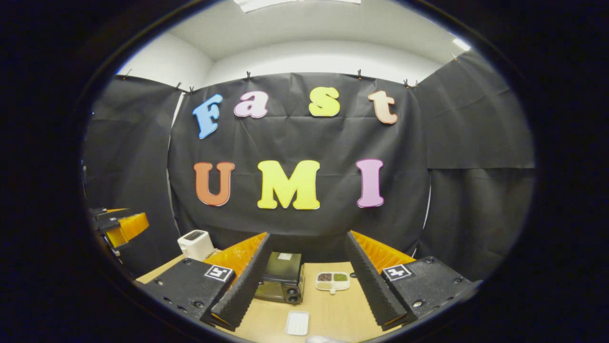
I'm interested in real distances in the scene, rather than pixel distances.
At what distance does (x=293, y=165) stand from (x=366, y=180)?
1.305ft

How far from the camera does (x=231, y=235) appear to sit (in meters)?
0.75

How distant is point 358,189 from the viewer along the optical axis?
2.529 feet

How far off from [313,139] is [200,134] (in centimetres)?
70.8

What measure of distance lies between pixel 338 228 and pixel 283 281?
48.2cm

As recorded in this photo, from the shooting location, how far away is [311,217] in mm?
784

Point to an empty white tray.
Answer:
(297, 323)

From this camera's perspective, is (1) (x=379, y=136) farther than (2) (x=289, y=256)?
Yes

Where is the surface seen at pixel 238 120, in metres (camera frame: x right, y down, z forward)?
(-0.412, -0.372, 0.807)

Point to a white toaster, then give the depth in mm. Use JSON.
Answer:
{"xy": [196, 244], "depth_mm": 560}

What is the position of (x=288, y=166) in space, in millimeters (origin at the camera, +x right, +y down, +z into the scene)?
(-96, -47, 805)

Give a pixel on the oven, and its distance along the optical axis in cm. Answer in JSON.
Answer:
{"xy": [281, 278], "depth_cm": 37.5}

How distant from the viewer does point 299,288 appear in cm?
35.4

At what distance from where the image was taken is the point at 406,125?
756 mm

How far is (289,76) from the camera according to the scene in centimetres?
80.3

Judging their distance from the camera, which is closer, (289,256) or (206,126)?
(289,256)

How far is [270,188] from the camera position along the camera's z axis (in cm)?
80.3

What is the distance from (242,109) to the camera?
2.626 ft

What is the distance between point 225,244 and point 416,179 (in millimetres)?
1241

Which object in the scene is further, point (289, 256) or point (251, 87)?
point (251, 87)
